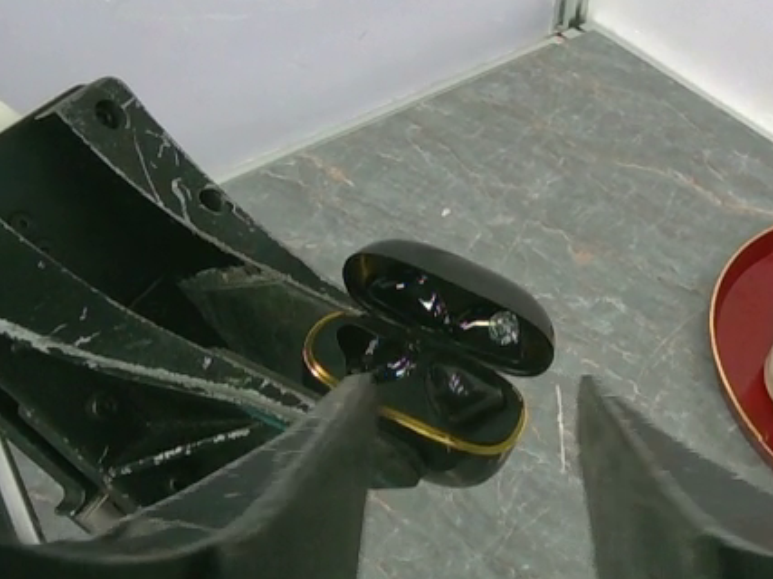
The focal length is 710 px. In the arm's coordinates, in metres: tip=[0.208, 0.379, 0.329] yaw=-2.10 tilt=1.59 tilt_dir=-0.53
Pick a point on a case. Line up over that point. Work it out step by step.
Case: at (435, 379)
Spot straight below the gripper: (475, 427)
Error right in the image ≈ -0.009 m
Error up in the image ≈ 0.007 m
Image right, in the arm's axes = (cos(yaw), sin(yaw)) = (cos(-2.10), sin(-2.10)) = (-0.505, -0.863)
Image up, in the arm's axes = (-sin(yaw), cos(yaw)) = (0.863, -0.505)
Move = error right × image right + error up × image up = -0.009 × (-0.505, -0.863) + 0.007 × (0.863, -0.505) = (0.011, 0.004) m
Target = tip + move = (0.208, 0.379) + (0.011, 0.004) = (0.219, 0.383) m
Length of the move = √(0.011² + 0.004²) = 0.012 m
Lined up before moving (within 0.02 m)? 0.012 < 0.02, so yes
